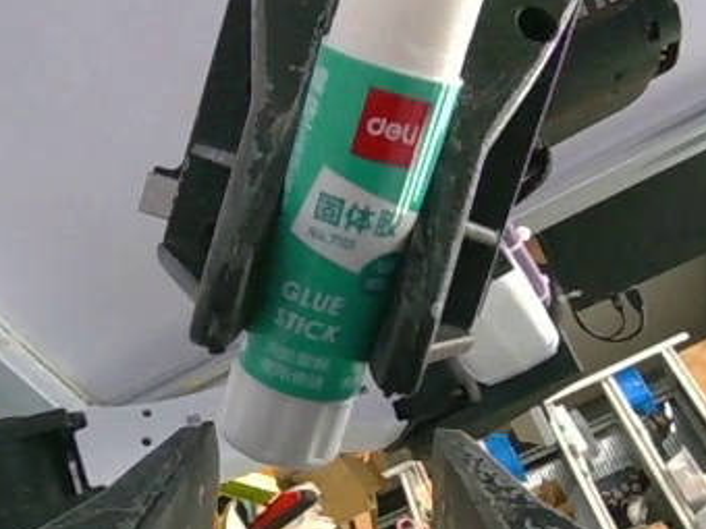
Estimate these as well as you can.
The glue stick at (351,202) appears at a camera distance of 4.7 inches.
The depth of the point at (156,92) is 27.9 inches.
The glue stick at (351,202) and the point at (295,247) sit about 0.4 inches from each other.
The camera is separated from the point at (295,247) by 4.8 inches.
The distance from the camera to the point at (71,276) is 31.6 inches.
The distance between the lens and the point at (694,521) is 147.0 inches.
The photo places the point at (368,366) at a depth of 5.1 inches.
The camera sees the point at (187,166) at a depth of 7.3 inches.
